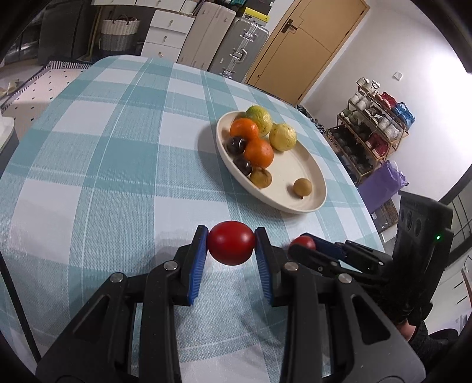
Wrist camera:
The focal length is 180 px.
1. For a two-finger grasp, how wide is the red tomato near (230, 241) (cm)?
3.2 centimeters, roughly.
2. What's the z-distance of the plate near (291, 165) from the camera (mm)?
I'd estimate 332 millimeters.
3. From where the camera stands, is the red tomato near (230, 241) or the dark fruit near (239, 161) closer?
The red tomato sits closer.
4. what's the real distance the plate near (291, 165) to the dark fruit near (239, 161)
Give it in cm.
About 14.1 centimeters.
